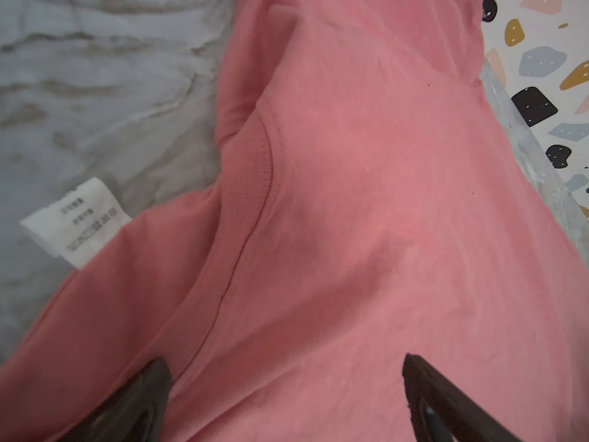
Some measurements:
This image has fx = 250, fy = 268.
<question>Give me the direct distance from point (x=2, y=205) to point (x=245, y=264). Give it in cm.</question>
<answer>about 8.4 cm</answer>
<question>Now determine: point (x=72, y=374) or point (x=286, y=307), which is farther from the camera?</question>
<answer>point (x=286, y=307)</answer>
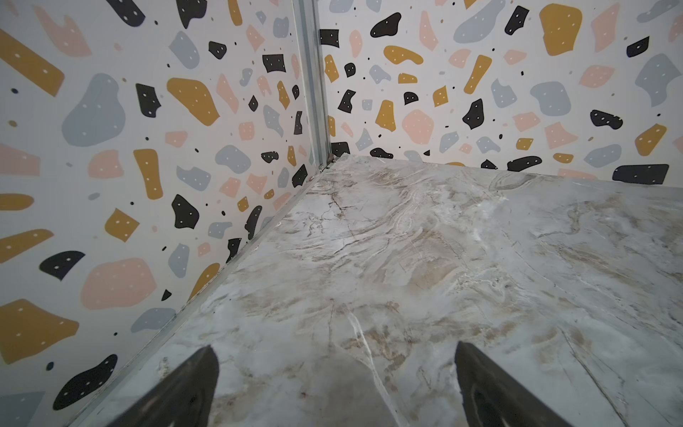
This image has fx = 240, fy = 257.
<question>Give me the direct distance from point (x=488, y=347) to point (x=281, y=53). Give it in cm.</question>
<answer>about 46.4 cm</answer>
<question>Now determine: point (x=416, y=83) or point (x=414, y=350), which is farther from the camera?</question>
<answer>point (x=416, y=83)</answer>
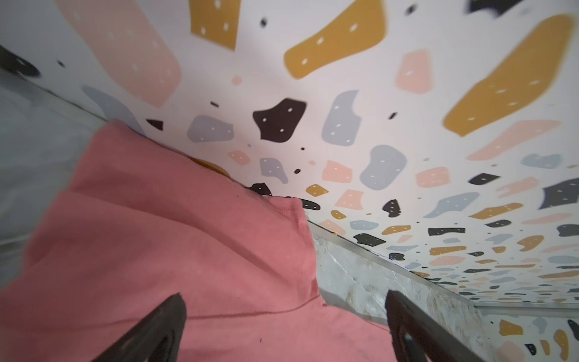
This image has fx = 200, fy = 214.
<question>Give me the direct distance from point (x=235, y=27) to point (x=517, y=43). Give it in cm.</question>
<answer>about 13.4 cm</answer>
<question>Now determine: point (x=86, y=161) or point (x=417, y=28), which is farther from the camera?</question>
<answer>point (x=86, y=161)</answer>
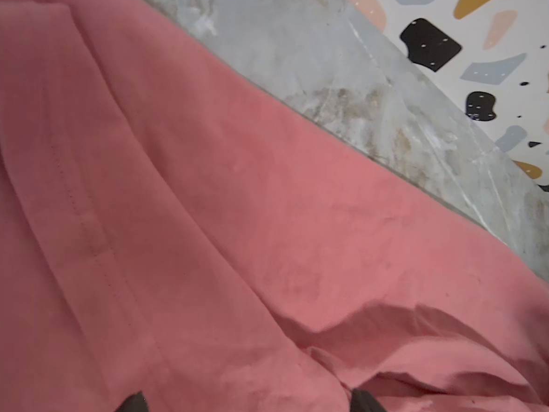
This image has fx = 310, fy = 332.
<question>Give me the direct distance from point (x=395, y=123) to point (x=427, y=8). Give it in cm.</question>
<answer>about 9.4 cm</answer>
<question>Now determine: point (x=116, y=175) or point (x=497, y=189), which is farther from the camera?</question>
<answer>point (x=497, y=189)</answer>
